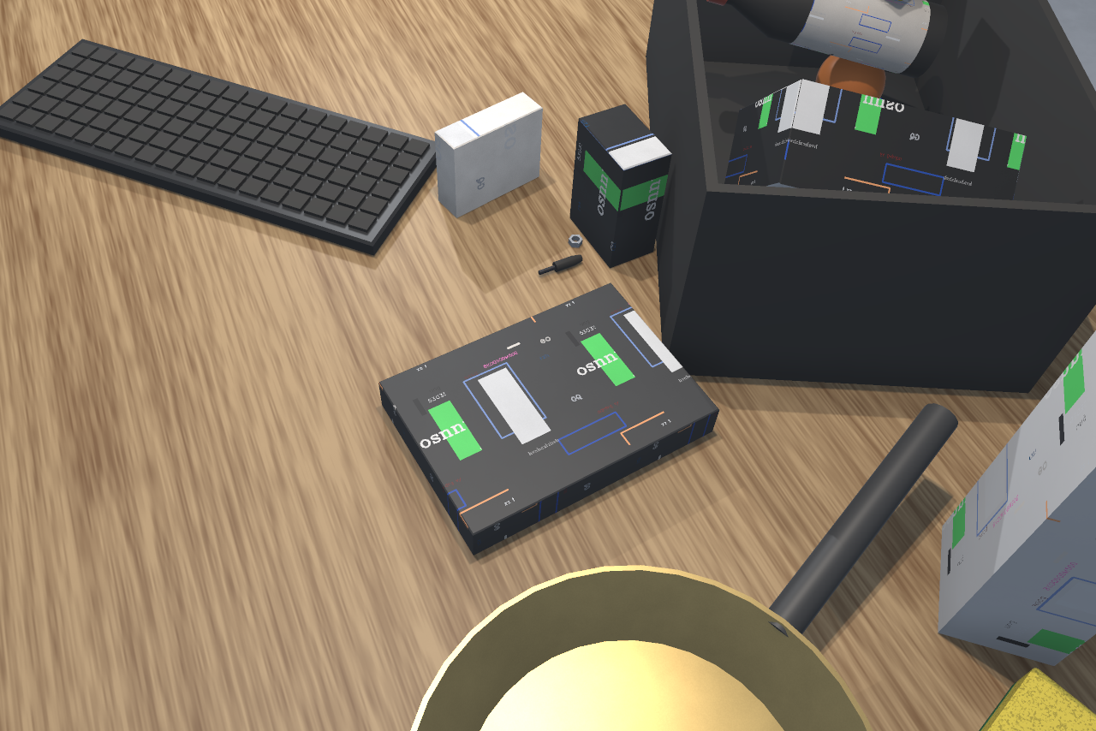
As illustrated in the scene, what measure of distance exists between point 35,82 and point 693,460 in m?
0.638

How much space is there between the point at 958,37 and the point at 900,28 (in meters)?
0.105

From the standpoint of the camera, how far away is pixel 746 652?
0.526 metres

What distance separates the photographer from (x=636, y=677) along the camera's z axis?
531mm

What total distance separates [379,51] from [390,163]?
0.580 ft

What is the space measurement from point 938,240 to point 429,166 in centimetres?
40.1

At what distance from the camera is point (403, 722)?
0.514 m

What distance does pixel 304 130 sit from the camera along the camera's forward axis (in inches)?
30.93

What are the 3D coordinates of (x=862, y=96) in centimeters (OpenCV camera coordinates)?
(19.5, -16.7, 58.9)

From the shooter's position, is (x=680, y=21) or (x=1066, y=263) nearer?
(x=1066, y=263)

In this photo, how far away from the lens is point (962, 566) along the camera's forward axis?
0.546 metres

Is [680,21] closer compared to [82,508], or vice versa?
[82,508]

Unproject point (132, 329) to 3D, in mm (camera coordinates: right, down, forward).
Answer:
(-294, -25, 670)

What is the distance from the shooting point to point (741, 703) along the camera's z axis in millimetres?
525

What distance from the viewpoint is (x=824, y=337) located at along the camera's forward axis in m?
0.632

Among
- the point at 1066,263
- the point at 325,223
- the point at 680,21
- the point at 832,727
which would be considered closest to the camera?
the point at 832,727

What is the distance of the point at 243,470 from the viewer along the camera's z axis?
60.5 centimetres
